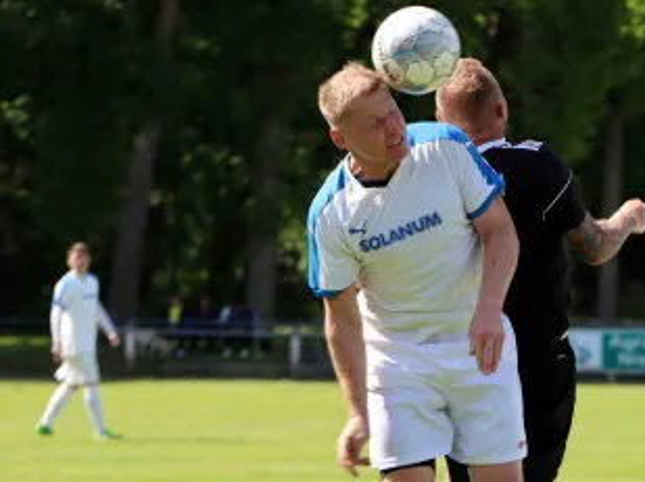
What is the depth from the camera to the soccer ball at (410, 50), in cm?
1635.9
